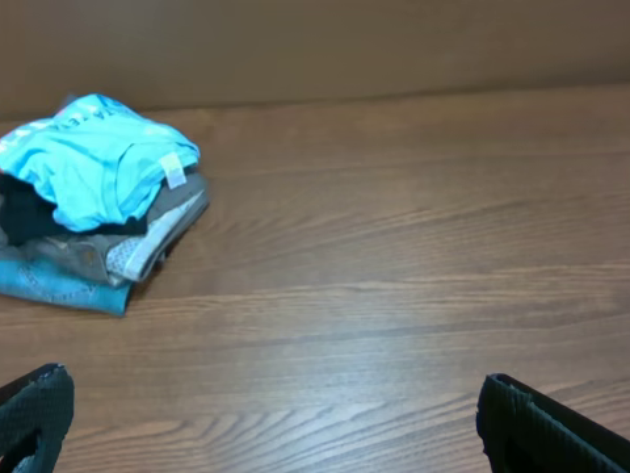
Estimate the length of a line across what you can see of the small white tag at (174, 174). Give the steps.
Real size ≈ 4.6 cm
Opposite edges: (167, 155), (179, 186)
Size in pixels = √((179 − 167)² + (186 − 155)²) = 33 px
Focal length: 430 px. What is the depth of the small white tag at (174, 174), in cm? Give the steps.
Depth = focal length × real size ÷ size in pixels = 430 × 4.6 ÷ 33 = 59.9 cm
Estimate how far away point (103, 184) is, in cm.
53.0
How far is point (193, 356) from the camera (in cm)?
55.9
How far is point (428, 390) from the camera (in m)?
0.538
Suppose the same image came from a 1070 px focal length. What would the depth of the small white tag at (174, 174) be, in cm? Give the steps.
Depth = focal length × real size ÷ size in pixels = 1070 × 4.6 ÷ 33 = 149.2 cm
